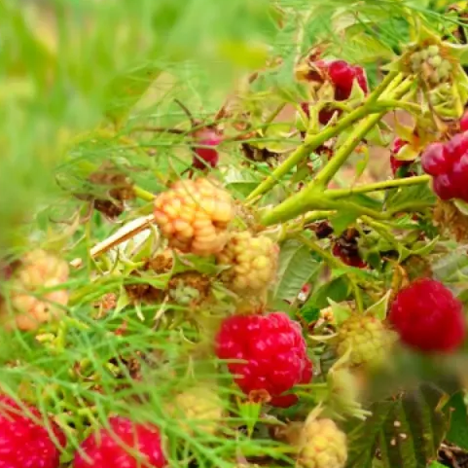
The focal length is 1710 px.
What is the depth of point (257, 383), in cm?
35.6
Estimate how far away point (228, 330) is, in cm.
35.4
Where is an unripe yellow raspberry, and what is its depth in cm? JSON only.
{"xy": [194, 216], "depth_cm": 33.0}
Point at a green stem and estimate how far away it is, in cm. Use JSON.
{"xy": [321, 140], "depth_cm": 36.6}
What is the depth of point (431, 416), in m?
0.42
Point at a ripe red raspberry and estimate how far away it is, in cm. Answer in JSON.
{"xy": [5, 451], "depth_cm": 33.8}
